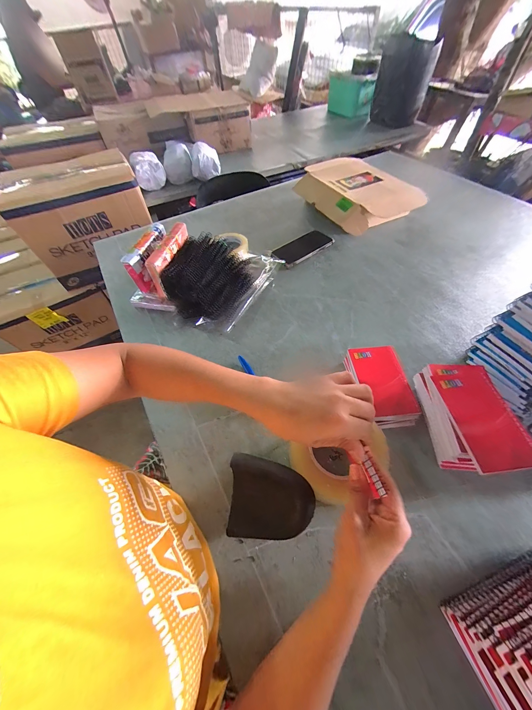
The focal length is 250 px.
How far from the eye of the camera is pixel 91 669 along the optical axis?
0.484ft

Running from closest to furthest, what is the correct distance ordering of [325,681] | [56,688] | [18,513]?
[56,688], [18,513], [325,681]

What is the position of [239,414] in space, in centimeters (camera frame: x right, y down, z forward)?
(-4.6, 10.2, 42.7)

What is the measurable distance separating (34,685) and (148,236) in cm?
63.0

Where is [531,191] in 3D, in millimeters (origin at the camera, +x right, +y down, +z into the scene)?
(1534, -944, 1430)

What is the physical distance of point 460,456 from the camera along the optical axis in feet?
1.036

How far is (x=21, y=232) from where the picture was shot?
105.4 centimetres

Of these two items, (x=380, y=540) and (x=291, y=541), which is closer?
(x=380, y=540)

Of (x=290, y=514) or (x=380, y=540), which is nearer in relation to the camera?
(x=380, y=540)

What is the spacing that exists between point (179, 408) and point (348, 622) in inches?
13.44

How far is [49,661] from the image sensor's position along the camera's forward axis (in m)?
0.139

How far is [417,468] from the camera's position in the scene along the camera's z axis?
36.9cm

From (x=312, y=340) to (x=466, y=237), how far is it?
0.651 m

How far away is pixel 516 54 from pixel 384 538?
252.1 cm

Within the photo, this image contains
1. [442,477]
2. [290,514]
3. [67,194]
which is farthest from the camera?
[67,194]

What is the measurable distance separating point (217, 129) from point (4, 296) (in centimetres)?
159.5

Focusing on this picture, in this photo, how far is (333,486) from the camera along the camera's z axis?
32.0 centimetres

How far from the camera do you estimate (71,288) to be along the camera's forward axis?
4.048 feet

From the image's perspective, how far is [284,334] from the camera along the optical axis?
1.734ft

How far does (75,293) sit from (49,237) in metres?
0.261

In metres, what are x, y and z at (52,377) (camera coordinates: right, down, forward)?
(-0.201, 0.021, 0.234)

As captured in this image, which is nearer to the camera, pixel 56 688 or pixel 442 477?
pixel 56 688

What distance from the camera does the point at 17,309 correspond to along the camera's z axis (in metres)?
1.238
